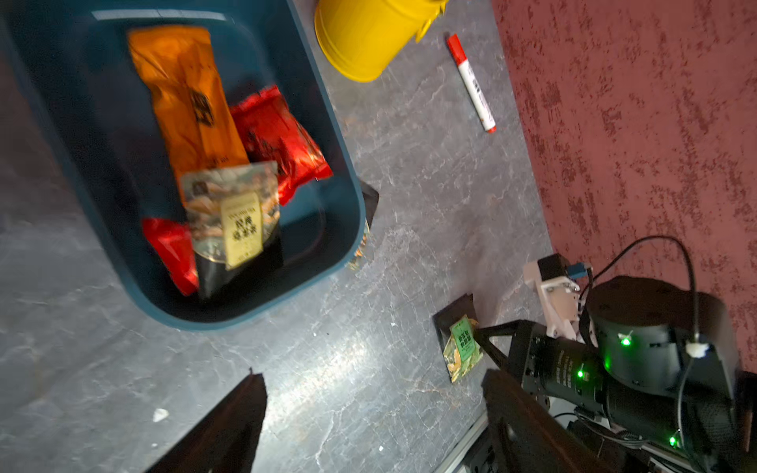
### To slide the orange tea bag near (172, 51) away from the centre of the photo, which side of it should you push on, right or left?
Right

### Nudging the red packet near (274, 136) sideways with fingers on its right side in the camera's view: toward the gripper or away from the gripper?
Away from the gripper

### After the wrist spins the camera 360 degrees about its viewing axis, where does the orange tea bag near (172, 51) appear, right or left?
Left

